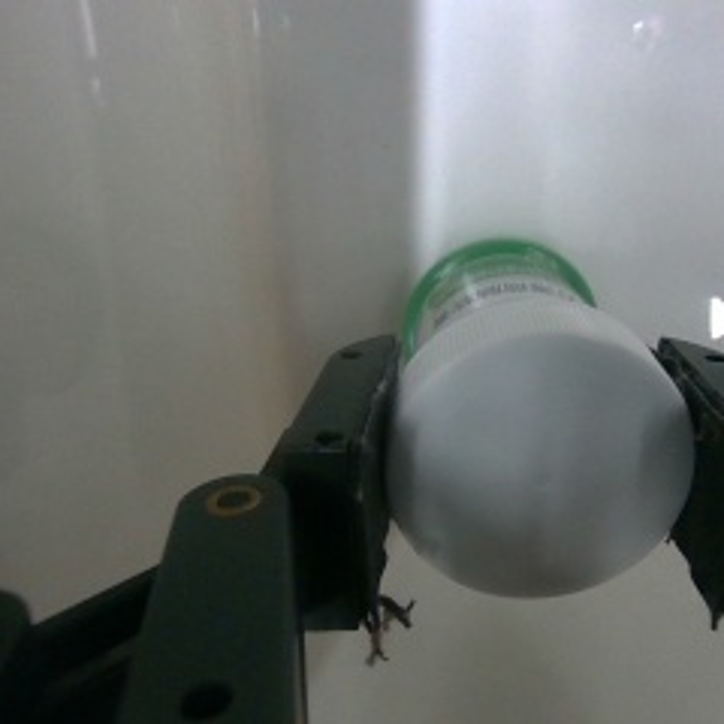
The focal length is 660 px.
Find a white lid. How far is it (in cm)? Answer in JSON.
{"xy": [538, 475], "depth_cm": 8.2}
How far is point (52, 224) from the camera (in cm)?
13.9
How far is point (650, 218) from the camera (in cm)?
14.1
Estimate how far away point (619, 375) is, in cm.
8.0
